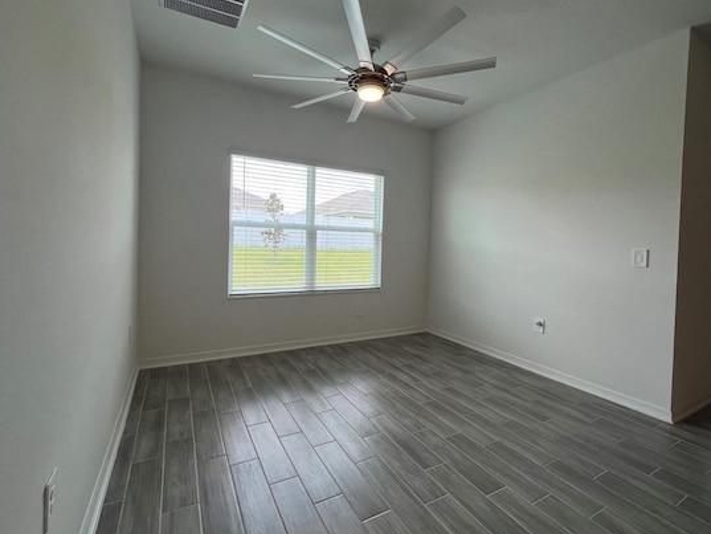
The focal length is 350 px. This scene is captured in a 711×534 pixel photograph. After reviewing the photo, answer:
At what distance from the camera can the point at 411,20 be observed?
2337mm

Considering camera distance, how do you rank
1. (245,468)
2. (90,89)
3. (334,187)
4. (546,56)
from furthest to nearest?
(334,187)
(546,56)
(245,468)
(90,89)

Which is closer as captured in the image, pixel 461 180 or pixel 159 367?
pixel 159 367

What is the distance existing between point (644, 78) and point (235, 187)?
3665mm

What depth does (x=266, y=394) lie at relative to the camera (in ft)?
9.42

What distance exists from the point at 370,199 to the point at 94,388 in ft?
11.2

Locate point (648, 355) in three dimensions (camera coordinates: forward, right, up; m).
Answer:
(2.57, 2.20, -0.66)

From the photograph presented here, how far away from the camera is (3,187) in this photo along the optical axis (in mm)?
757

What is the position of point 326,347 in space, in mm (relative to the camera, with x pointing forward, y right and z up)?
(4087, -323, -919)

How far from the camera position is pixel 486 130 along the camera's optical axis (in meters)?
3.93

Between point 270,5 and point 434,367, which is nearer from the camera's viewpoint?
point 270,5

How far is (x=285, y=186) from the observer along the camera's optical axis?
152 inches

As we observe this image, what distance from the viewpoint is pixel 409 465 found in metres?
1.98

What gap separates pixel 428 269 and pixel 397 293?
23.2 inches

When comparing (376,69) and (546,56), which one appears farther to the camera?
(546,56)

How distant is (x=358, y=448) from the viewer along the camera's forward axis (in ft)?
7.05

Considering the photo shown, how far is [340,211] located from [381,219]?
588 millimetres

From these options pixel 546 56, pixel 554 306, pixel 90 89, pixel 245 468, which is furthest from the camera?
pixel 554 306

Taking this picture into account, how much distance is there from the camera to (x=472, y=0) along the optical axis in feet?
6.96

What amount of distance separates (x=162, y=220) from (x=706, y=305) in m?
4.69

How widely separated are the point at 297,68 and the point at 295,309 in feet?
8.03

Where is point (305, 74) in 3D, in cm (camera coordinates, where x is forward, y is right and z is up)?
(319, -46, 179)

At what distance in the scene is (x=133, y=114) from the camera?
2666mm
